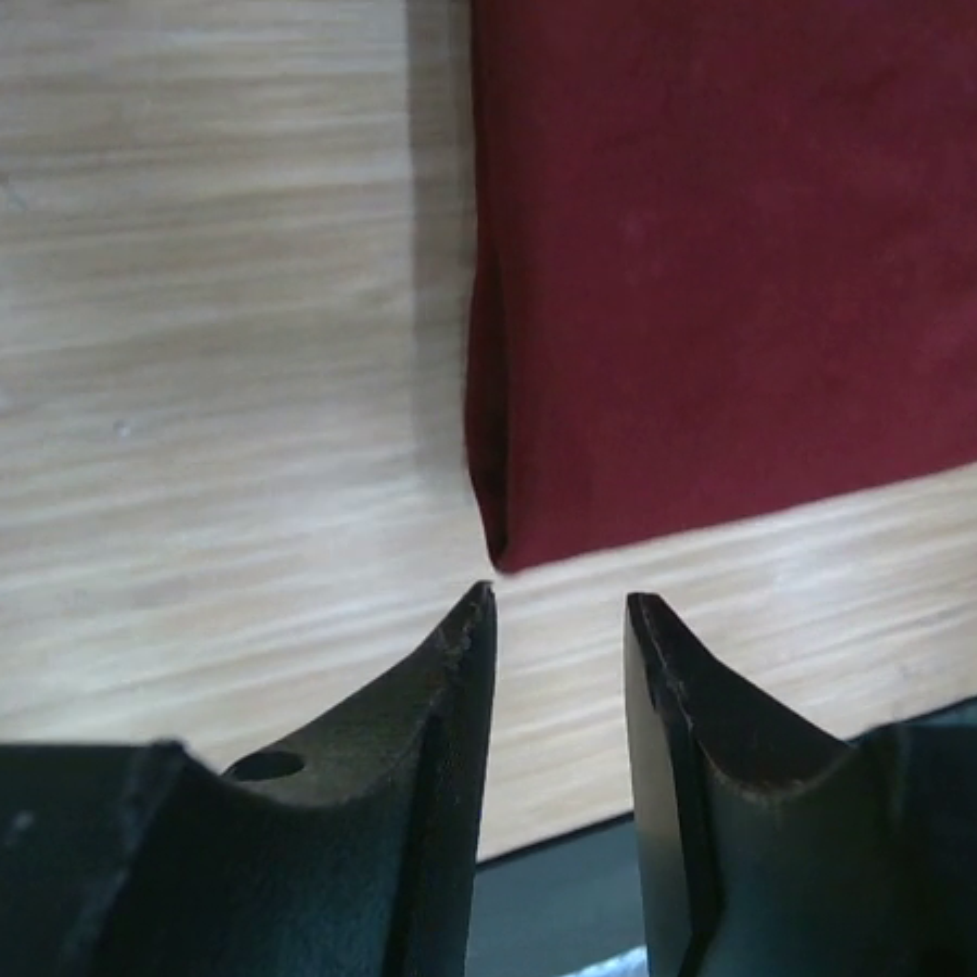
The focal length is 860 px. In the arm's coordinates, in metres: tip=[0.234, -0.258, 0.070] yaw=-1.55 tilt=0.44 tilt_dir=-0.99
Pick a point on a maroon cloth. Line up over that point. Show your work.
Maroon cloth: at (830, 235)
Where the gripper would land: (488, 470)
Error right in the image ~ 0.075 m
Error up in the image ~ 0.043 m
Image right, in the arm's axes = (cos(yaw), sin(yaw)) = (cos(-1.55), sin(-1.55)) = (0.021, -1.000)
Image up, in the arm's axes = (-sin(yaw), cos(yaw)) = (1.000, 0.021)
Move = error right * image right + error up * image up = 0.075 * (0.021, -1.000) + 0.043 * (1.000, 0.021) = (0.045, -0.074) m
Target = tip + move = (0.234, -0.258) + (0.045, -0.074) = (0.279, -0.332) m
Distance to move = sqrt(0.045**2 + (-0.074)**2) = 0.087 m
Lined up already (within 0.02 m)? 0.087 >= 0.02, so no
